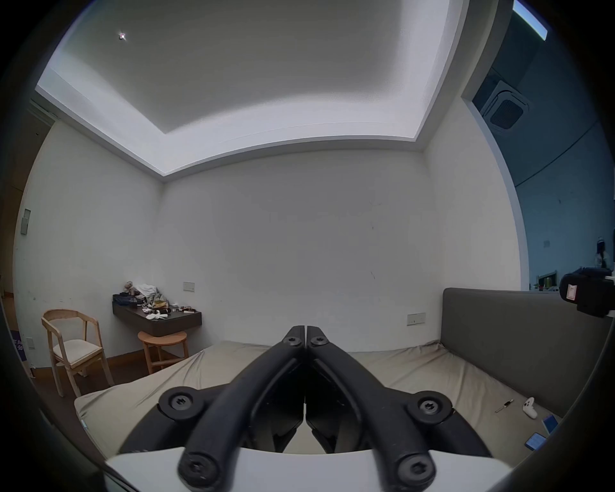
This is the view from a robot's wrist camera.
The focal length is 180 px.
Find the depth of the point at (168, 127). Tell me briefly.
The distance from the camera to the point at (168, 127) is 140 centimeters.
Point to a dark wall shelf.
(159, 319)
